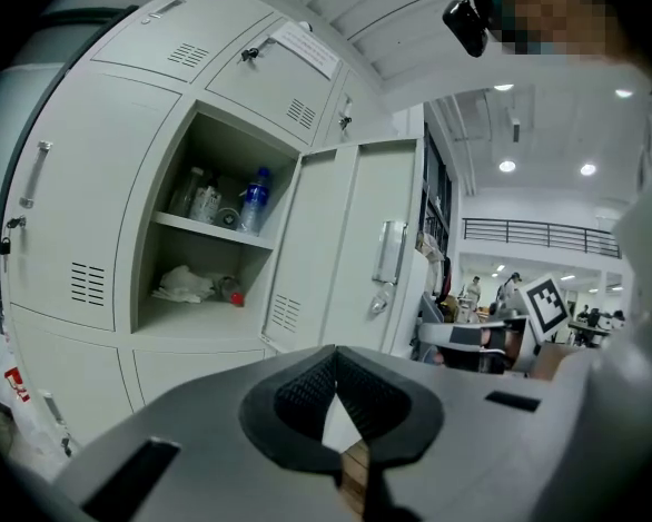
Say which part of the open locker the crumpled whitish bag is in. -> The lower compartment
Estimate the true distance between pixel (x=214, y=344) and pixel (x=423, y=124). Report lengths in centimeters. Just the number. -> 361.1
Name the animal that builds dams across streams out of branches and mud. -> The beaver
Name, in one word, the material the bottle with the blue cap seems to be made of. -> Plastic
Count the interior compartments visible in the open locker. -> Two
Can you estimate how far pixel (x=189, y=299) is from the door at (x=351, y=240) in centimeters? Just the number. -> 46.6
